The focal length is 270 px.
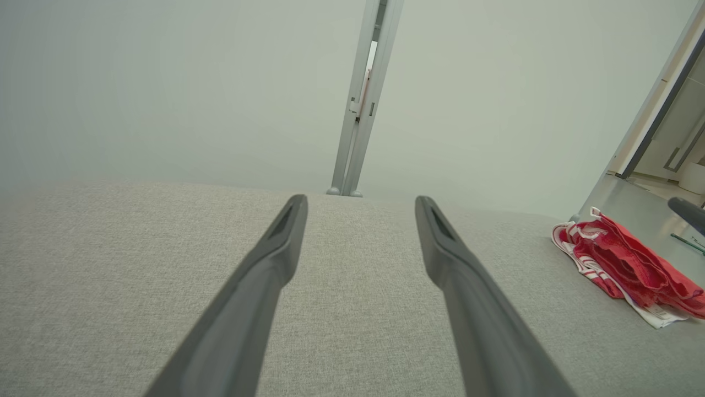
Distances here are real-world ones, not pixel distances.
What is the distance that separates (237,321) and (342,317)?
21.0 centimetres

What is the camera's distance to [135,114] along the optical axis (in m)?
0.619

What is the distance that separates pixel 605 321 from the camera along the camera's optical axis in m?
0.319

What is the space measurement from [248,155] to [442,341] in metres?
0.634

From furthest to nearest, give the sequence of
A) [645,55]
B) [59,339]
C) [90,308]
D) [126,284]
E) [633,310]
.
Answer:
[645,55], [633,310], [126,284], [90,308], [59,339]

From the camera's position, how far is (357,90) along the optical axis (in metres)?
0.693

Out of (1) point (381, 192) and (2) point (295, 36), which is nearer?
(2) point (295, 36)

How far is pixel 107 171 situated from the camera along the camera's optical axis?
0.658m

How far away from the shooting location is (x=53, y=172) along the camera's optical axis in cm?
63.4

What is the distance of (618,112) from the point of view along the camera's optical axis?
0.869 metres

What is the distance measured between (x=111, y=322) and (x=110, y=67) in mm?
626

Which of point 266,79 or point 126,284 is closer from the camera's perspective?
point 126,284

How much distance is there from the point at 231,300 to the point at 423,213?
2.59 inches

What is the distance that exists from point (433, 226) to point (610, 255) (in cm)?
49.0

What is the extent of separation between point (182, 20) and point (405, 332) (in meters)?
0.714

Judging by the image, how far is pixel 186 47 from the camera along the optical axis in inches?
22.83

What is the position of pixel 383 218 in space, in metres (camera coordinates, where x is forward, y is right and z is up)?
(0.431, 0.049, -0.048)

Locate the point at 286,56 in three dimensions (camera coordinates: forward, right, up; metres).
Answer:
(0.627, -0.156, 0.310)

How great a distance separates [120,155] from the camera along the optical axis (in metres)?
0.652

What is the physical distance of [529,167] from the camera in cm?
90.1

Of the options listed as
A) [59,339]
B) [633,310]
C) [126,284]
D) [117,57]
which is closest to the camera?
[59,339]

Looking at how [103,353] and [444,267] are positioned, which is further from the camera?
[103,353]

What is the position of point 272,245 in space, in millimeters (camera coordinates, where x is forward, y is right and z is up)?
(78, -23, -17)
